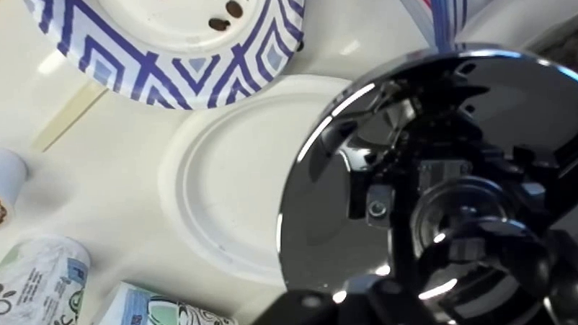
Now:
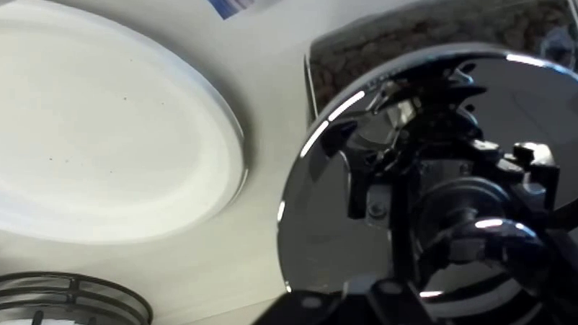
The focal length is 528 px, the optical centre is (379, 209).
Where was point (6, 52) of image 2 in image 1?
[266, 125]
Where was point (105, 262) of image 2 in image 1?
hidden
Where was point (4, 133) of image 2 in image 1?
[257, 196]
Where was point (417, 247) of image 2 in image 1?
moved
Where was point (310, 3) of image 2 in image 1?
[493, 33]
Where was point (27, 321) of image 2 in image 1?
out of view
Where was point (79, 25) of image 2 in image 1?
[326, 88]
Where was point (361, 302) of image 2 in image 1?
on the gripper
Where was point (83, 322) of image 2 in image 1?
out of view
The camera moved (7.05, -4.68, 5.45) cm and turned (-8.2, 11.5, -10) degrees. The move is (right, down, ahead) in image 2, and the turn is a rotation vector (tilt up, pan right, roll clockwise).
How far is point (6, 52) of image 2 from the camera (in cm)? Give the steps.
Same point in image 1: (266, 125)
Lens distortion: small
With the camera's turn undone = (266, 125) rotated by (8.2, -11.5, 10) degrees = (168, 7)
Disparity in x = 168 − 6 = 162 px
Pixels from centre = 168 − 379 = -211 px
Depth = (focal length × move right − pixels from centre × move ahead) / disparity = (528 × 7.05 − (-211) × 5.45) / 162 = (3722.4 − (-1149.95)) / 162 = 4872.35 / 162 = 30.1 cm
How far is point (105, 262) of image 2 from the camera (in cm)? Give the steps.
Same point in image 1: hidden, so can't triangulate
Estimated depth ≈ 48.9 cm
